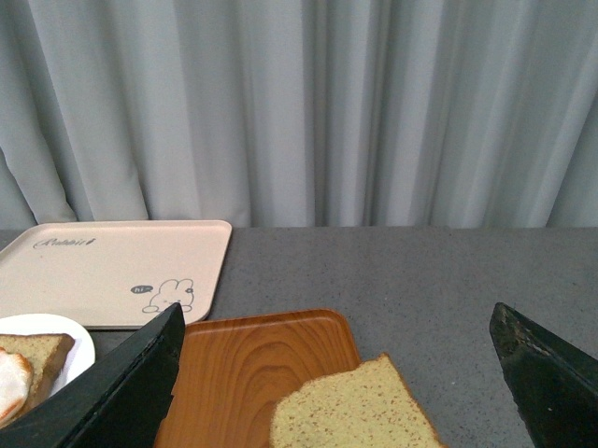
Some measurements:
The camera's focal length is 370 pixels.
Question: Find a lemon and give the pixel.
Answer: This image doesn't seem to have a lemon in it.

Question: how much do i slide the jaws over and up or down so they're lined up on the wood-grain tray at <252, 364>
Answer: 63mm left / 285mm down

